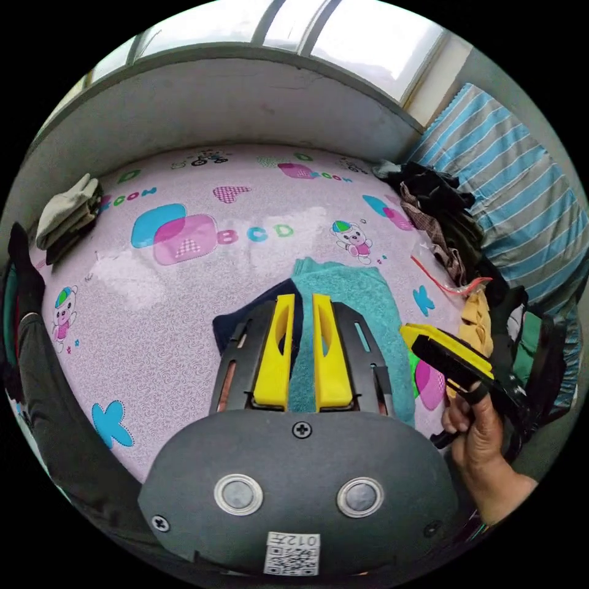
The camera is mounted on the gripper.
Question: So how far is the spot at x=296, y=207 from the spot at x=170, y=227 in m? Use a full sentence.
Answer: The actual distance between the spot at x=296, y=207 and the spot at x=170, y=227 is close to 0.335 m.

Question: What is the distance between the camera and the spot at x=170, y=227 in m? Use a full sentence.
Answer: The camera depth at the spot at x=170, y=227 is 0.319 m.

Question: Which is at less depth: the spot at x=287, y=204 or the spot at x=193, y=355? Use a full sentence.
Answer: In the depth comparison of the spot at x=287, y=204 and the spot at x=193, y=355, the closer one is the spot at x=193, y=355.

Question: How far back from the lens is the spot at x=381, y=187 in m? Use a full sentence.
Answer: The spot at x=381, y=187 sits 0.746 m from the camera.

